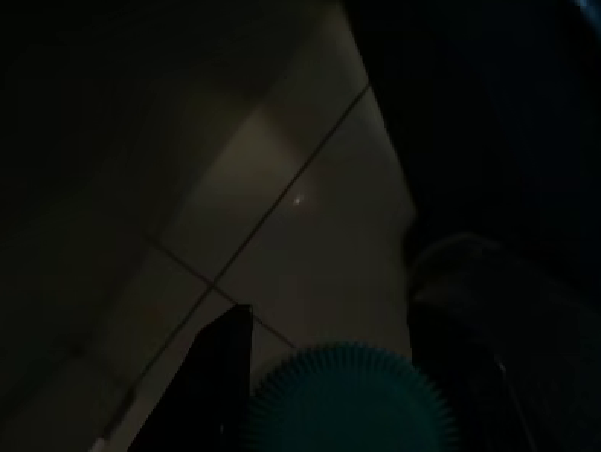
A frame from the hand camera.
what depth is pixel (179, 293) at
Tell me briefly.
Answer:
About 25.7 inches.
Taking depth into account, what's the distance between pixel (353, 71) and pixel (151, 371)? Tell me briefly.
Answer:
About 15.0 inches.
What's the distance from my viewpoint to pixel (350, 359)? Tell me briefly.
Answer:
The depth is 3.3 inches.
What distance is pixel (151, 371) from the camera at? Tell me briefly.
Answer:
26.3 inches, roughly.
I want the depth gap: how far behind pixel (391, 400) is pixel (353, 71)? Tell me briefly.
Answer:
Pixel (353, 71) is 20.8 inches farther back.
Give the depth of pixel (292, 301) relative to the camera. Tell me briefly.
Answer:
Somewhere near 25.6 inches.
Estimate depth: pixel (298, 420). Tell me briefly.
Answer:
Around 3.1 inches.
What's the as-the-crow-flies distance from pixel (350, 359) to pixel (292, 301)? Tell me briefly.
Answer:
Around 22.5 inches.
